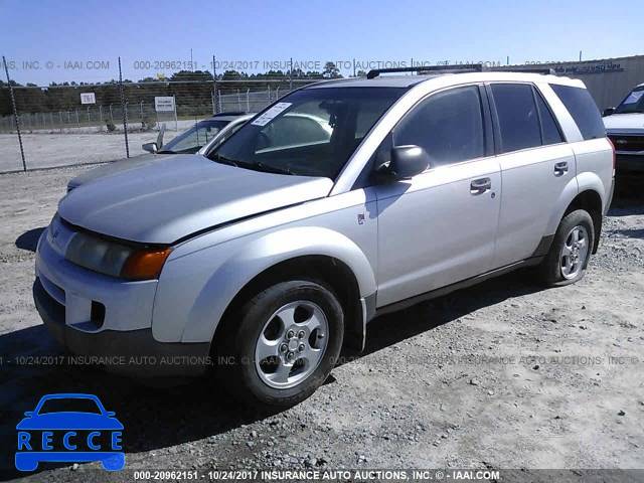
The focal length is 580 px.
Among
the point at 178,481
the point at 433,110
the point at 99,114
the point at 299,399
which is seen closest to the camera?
the point at 178,481

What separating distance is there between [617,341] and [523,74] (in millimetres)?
2311

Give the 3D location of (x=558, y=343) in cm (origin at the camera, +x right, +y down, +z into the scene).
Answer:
(174, 75, 429)

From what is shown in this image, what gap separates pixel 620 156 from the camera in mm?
9266

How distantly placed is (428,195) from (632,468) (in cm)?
192

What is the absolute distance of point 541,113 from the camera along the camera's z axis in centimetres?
494

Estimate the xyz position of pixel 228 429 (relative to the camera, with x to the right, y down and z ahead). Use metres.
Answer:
(-0.52, 1.04, 3.24)

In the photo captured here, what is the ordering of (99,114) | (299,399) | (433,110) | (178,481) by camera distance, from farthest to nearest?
(99,114) > (433,110) > (299,399) > (178,481)

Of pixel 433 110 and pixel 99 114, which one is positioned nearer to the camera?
pixel 433 110

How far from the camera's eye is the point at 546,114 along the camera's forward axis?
4.98m

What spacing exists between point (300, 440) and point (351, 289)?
953mm

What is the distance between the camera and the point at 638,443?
312cm

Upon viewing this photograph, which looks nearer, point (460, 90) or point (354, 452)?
point (354, 452)

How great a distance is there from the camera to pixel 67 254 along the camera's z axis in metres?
3.20

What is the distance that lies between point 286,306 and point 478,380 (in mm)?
1425

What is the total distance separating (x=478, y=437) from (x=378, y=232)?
1300mm

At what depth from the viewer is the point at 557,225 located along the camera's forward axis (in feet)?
16.4

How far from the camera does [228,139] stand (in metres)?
4.61

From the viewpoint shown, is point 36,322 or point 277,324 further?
point 36,322

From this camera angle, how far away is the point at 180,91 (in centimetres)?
3425

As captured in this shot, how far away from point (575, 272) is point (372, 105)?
2803mm

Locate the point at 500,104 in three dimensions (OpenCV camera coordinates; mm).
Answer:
(1392, -1070, 4559)

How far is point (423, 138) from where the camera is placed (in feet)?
13.1
